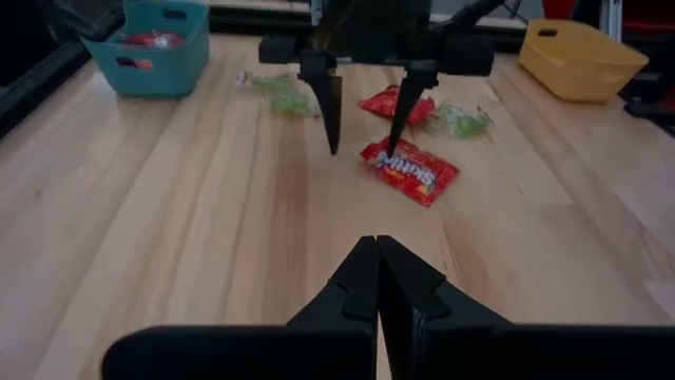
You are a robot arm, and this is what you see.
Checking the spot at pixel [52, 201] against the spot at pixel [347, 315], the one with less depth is the spot at pixel [347, 315].
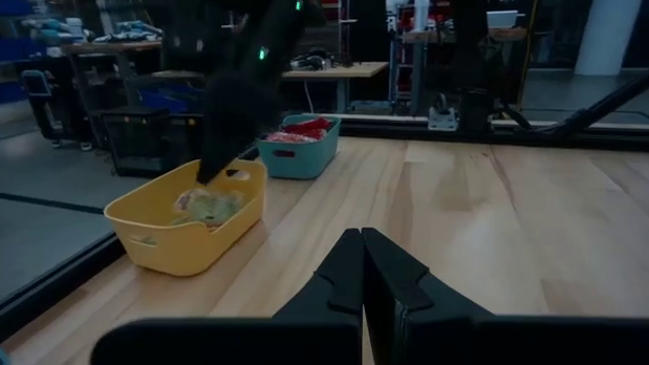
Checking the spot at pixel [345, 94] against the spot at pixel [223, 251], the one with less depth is the spot at pixel [223, 251].
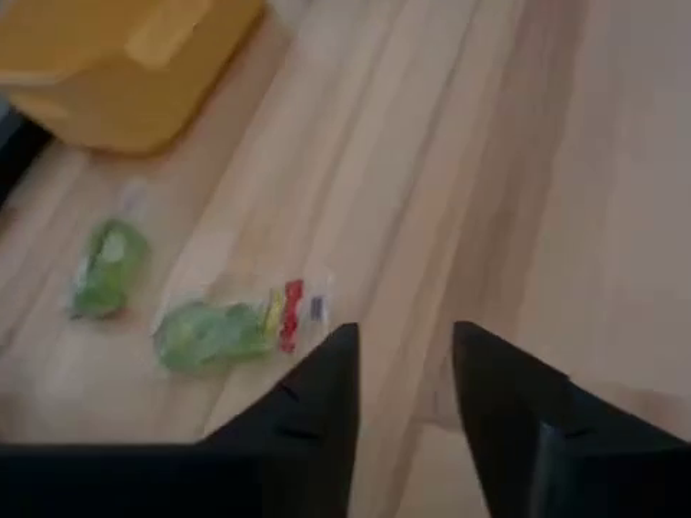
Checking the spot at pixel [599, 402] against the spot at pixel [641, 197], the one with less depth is the spot at pixel [599, 402].
